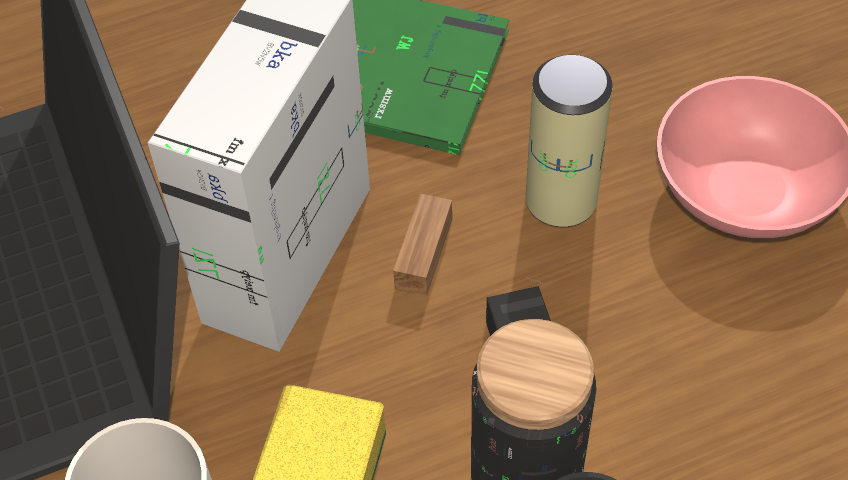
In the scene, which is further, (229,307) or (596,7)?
(596,7)

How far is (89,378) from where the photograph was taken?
918 millimetres

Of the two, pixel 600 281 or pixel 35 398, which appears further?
pixel 600 281

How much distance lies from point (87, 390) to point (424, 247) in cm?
25.0

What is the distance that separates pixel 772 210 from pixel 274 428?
40.0cm

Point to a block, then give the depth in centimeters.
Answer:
(423,245), 96.1 centimeters

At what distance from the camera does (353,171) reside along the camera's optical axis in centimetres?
97.0

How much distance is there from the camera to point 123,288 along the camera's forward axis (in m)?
0.91

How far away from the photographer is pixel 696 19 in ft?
3.66

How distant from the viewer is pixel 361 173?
3.246 ft

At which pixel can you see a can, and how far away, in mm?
(567,139), 911 mm

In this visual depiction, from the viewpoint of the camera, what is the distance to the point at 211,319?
0.94 metres

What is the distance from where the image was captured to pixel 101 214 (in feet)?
3.04

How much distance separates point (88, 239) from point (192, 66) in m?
0.19

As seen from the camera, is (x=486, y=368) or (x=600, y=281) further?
(x=600, y=281)

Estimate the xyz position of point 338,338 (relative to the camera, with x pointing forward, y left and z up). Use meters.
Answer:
(0.947, 0.060, -0.069)

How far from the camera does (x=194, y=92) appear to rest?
0.81 meters

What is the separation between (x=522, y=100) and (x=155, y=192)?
1.248 ft

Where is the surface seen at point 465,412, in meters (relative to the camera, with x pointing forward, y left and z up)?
(0.911, -0.028, -0.116)
